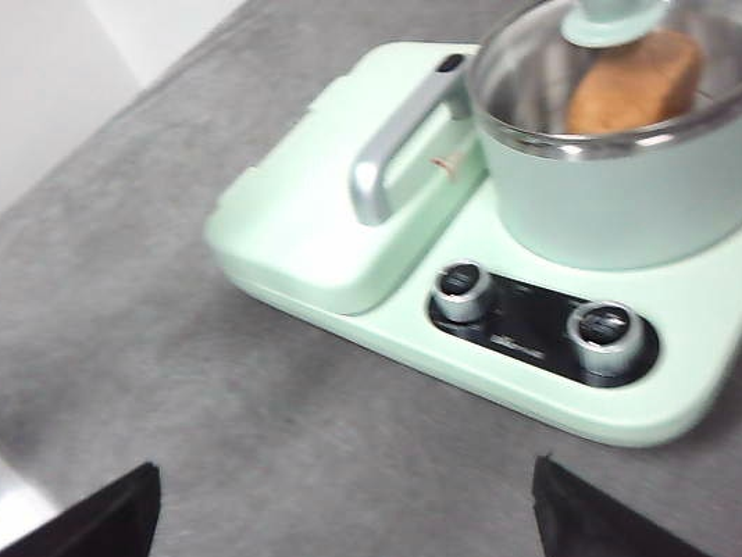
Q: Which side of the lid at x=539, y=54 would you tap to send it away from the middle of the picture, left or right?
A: left
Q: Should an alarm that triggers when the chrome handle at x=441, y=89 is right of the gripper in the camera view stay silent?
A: no
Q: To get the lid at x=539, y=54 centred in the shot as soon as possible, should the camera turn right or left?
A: right
